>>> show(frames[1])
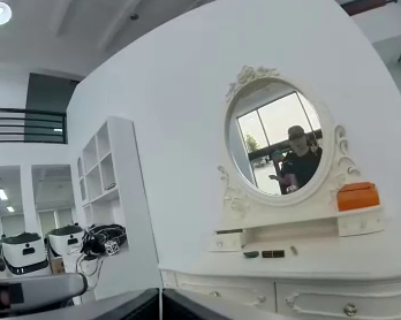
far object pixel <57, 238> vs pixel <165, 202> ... pixel <57, 238>
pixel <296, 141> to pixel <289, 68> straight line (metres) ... 0.34
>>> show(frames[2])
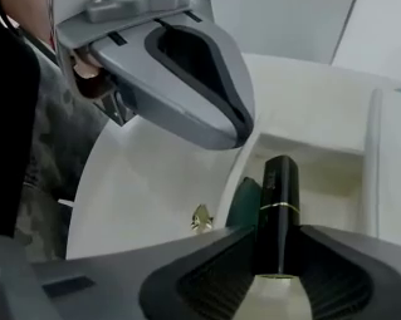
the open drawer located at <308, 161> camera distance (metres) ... 0.14
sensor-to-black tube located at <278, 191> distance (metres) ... 0.11
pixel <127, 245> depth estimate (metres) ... 0.22
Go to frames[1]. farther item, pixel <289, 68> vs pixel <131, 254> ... pixel <131, 254>
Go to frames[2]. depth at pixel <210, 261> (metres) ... 0.07
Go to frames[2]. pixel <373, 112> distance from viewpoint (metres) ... 0.09
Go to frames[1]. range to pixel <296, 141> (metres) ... 0.82
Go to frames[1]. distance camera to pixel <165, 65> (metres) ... 1.37
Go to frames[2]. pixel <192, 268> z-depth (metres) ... 0.07
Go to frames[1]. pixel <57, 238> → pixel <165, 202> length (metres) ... 1.83
